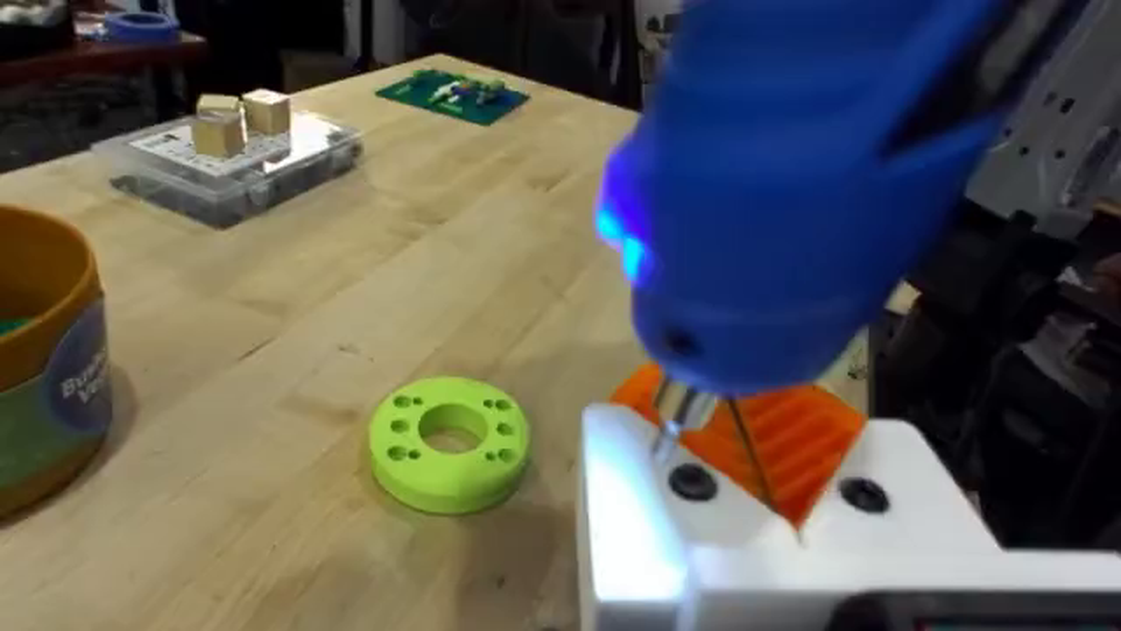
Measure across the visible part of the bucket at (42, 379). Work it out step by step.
Real span ≈ 14.0 cm
Edge pixels: (56, 219), (56, 491)
Span in the image = 491 - 219 = 272 px
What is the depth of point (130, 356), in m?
0.386
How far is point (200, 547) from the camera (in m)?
0.296
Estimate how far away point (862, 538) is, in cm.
10.5
